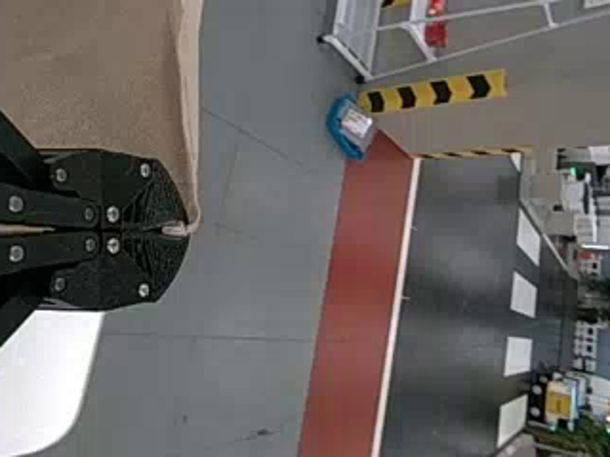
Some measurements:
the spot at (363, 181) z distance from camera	2.47 m
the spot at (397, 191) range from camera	2.83 m
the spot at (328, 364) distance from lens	2.26 m
